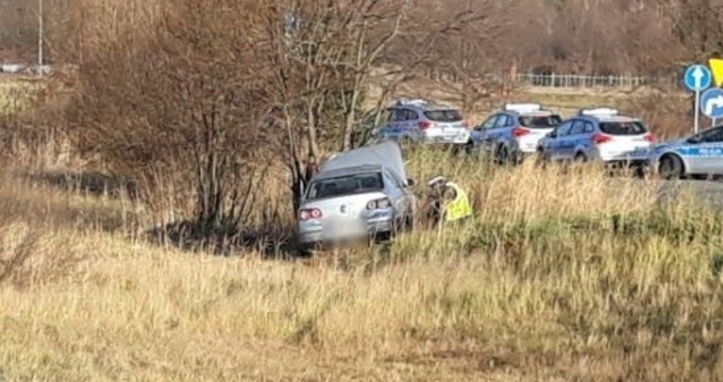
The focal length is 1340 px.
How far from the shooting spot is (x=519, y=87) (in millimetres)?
33136

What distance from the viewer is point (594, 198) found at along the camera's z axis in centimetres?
2006

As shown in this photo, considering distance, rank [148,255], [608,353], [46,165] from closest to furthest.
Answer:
1. [608,353]
2. [148,255]
3. [46,165]

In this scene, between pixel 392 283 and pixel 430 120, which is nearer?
pixel 392 283

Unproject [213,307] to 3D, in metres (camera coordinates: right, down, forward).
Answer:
(-1.58, 1.24, 14.30)

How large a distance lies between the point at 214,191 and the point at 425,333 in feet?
37.5

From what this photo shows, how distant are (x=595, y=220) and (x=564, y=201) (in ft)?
9.81

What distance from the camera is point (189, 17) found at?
77.8ft

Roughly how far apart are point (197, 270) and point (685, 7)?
36.4 metres

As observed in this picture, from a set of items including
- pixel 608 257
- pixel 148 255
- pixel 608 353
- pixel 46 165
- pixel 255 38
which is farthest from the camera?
pixel 46 165

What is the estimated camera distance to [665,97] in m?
49.7

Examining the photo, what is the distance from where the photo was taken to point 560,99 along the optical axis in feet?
226

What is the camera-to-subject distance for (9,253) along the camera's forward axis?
15922 mm

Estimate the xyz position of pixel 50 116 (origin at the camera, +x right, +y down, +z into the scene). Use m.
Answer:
(-7.74, -1.84, 33.27)

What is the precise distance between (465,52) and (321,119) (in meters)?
3.18

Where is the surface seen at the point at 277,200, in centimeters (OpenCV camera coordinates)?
(-156, 17, 2504)

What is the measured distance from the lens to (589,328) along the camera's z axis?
12.8 m

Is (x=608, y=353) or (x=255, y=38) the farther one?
(x=255, y=38)

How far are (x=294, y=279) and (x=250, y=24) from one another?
25.5 feet

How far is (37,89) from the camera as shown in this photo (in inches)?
1353

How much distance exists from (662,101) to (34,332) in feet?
133

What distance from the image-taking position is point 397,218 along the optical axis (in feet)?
65.4

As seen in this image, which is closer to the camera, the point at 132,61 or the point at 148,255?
the point at 148,255
